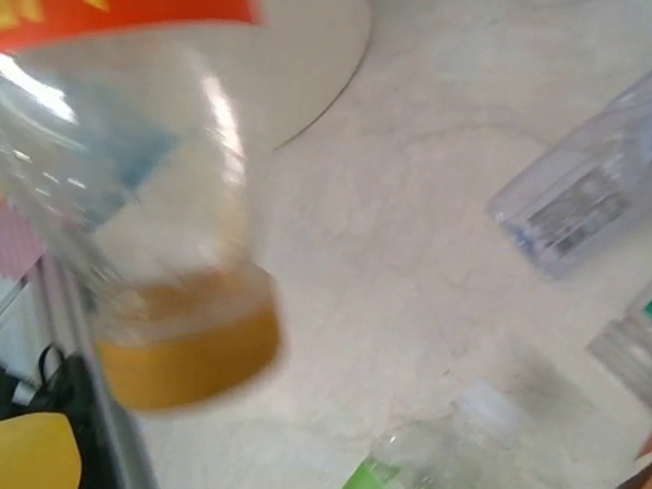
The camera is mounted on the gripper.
How far is point [64, 245] away from point [452, 2]? Give it in cm.
44.4
How far is point [437, 231] away from point [481, 363]? Give it in cm.
9.4
How far is point [633, 130] away from point [276, 118]? Give it in cm.
30.4
what depth is point [276, 118] at
Give it in cm.
49.9
Tell me how far into the scene point [452, 2] sits, measured from the camera. Give it in cm.
47.5
Camera distance of point [633, 130]? Give it in cm.
26.5
